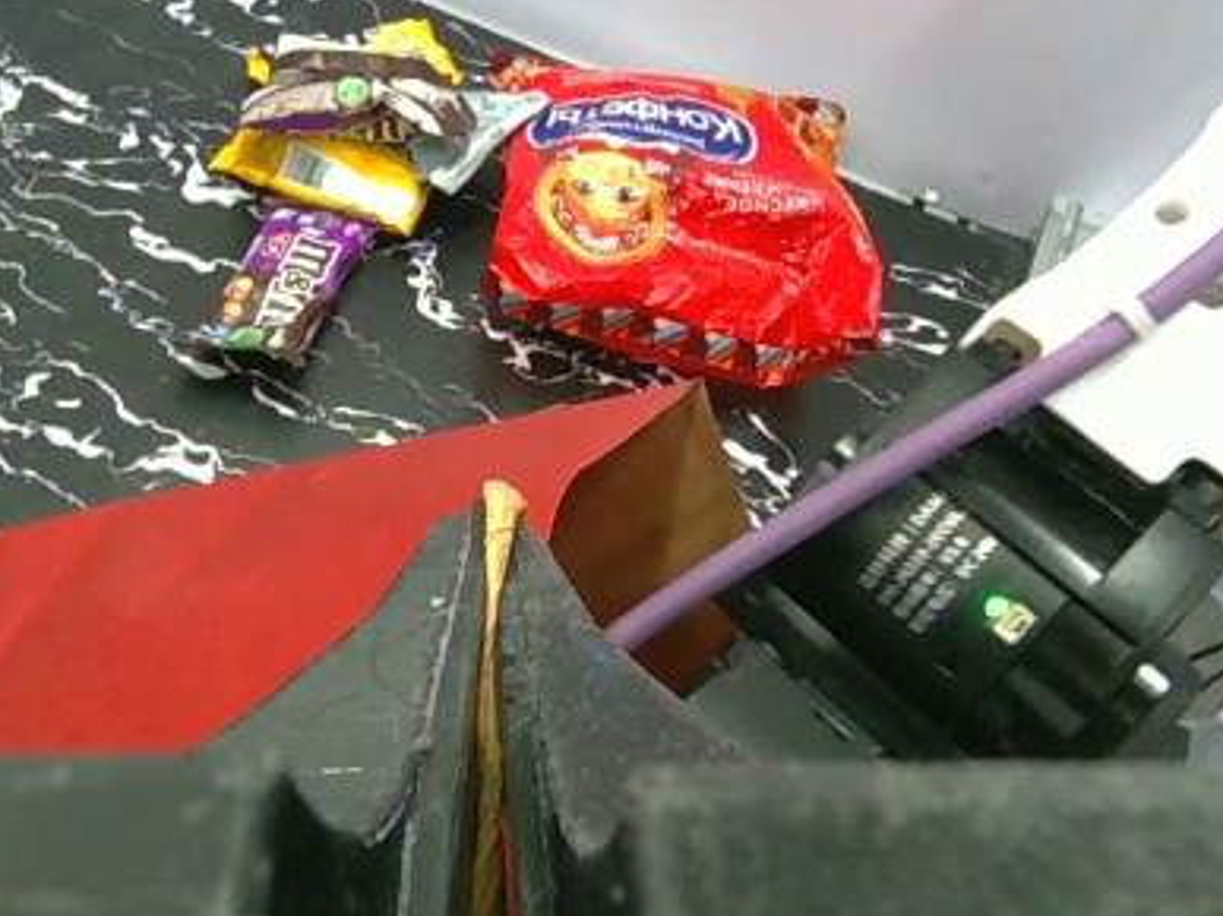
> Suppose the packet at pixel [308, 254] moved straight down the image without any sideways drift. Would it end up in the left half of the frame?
yes
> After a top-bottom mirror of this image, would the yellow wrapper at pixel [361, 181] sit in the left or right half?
left
